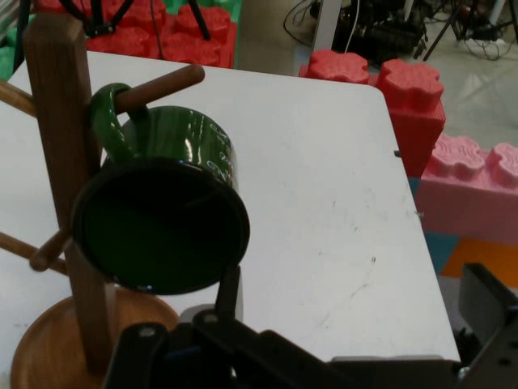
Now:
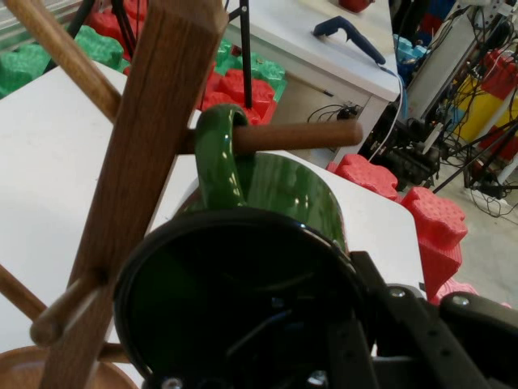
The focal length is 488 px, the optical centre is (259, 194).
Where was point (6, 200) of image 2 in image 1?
[19, 193]
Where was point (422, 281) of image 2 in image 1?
[396, 149]
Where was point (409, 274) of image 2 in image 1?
[385, 146]
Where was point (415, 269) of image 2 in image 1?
[390, 140]
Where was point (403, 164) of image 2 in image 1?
[388, 37]
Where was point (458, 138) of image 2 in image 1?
out of view
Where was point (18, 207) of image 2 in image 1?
[30, 196]
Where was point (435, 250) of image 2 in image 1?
[416, 116]
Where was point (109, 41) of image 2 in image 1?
hidden
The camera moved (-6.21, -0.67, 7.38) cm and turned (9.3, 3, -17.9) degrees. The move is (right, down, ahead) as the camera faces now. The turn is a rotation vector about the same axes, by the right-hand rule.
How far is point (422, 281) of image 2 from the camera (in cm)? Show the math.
In image 1: (396, 149)
Lens distortion: small
Without the rotation = (396, 149) rotated by (-9.3, -3, 17.9) degrees = (365, 267)
Shift in x = 365 - 422 = -57 px
Pixels from centre = 365 - 259 = 106 px
Depth = (focal length × move right - pixels from centre × move ahead) / shift = (488 × (-6.21) - 106 × 7.38) / (-57) = (-3030.48 - 782.28) / (-57) = -3812.76 / (-57) = 66.9 cm
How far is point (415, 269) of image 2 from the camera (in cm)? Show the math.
In image 1: (390, 140)
Lens distortion: small
Without the rotation = (390, 140) rotated by (-9.3, -3, 17.9) degrees = (361, 257)
Shift in x = 361 - 415 = -54 px
Pixels from centre = 361 - 259 = 102 px
Depth = (focal length × move right - pixels from centre × move ahead) / shift = (488 × (-6.21) - 102 × 7.38) / (-54) = (-3030.48 - 752.76) / (-54) = -3783.24 / (-54) = 70.1 cm
